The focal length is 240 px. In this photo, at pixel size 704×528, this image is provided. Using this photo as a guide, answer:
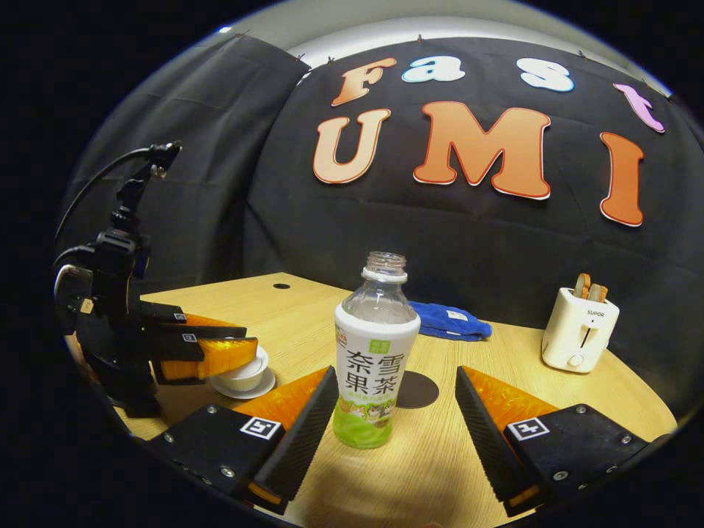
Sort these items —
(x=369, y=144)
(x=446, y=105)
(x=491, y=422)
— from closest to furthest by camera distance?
(x=491, y=422) < (x=446, y=105) < (x=369, y=144)

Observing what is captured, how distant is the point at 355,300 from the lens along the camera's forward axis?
0.138 metres

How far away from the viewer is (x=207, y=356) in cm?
16.7

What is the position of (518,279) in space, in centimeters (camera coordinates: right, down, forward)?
(36.4, 3.8, 41.9)

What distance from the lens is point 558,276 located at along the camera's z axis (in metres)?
0.360

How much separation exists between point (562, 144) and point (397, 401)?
25.99 inches

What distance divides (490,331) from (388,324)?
14.96 inches

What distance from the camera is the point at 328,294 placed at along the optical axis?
2.096 feet

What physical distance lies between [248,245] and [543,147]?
1.053 m

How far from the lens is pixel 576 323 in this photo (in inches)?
8.84

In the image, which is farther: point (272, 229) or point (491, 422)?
point (272, 229)

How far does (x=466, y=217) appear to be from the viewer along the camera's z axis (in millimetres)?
469

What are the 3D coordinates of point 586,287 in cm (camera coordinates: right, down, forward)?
(40.5, 4.5, 25.2)

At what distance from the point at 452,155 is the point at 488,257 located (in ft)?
0.944

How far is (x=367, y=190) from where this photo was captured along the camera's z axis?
0.606 meters

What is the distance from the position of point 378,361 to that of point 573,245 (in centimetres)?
50.7

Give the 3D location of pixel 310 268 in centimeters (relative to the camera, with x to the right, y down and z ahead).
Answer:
(-13.4, 1.4, 74.7)

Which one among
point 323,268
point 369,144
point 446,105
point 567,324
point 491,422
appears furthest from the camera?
point 323,268

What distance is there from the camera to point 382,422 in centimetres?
14.0

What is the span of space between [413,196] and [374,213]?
4.55 inches

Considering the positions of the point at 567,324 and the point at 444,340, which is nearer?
the point at 567,324

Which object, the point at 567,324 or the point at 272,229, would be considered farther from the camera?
the point at 272,229

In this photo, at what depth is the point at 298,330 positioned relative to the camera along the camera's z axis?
1.348ft
